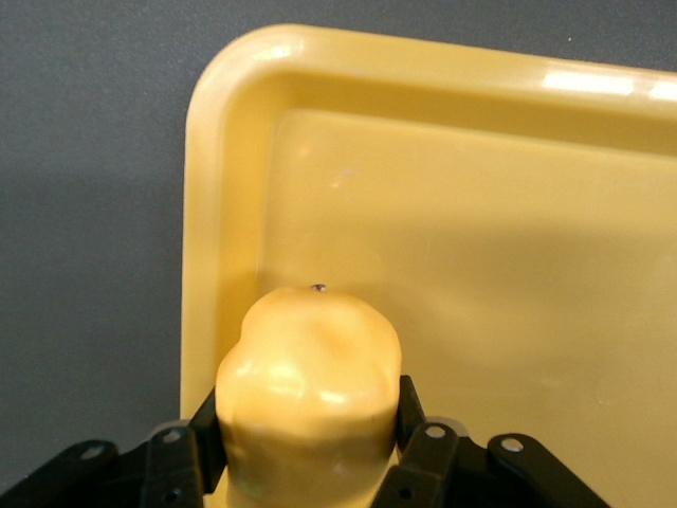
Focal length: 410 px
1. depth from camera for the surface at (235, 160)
0.153 m
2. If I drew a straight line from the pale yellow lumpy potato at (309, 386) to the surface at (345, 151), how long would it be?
0.096 m
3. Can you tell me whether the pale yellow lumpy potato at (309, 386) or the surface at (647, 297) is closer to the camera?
the pale yellow lumpy potato at (309, 386)
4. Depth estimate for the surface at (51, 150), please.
0.176 m
